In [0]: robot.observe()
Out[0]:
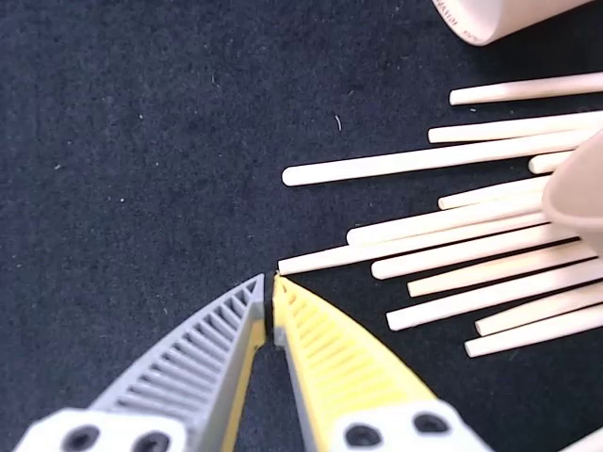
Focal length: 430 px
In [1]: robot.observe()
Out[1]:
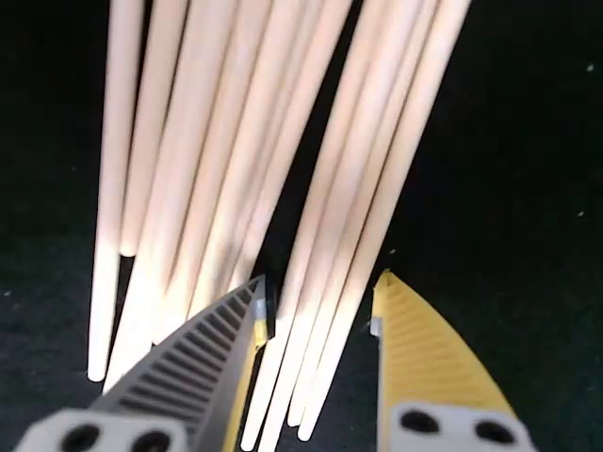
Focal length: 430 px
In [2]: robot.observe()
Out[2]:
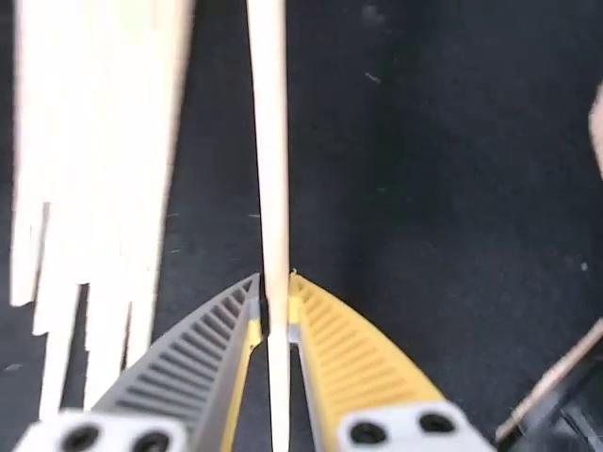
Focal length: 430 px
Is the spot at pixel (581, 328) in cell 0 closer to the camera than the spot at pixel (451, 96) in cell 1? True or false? false
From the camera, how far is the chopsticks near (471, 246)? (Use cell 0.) 127 mm
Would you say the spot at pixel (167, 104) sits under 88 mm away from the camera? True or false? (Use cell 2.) false
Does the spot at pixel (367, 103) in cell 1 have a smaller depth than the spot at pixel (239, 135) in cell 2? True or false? true
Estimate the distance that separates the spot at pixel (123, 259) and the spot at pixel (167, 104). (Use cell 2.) 62 mm
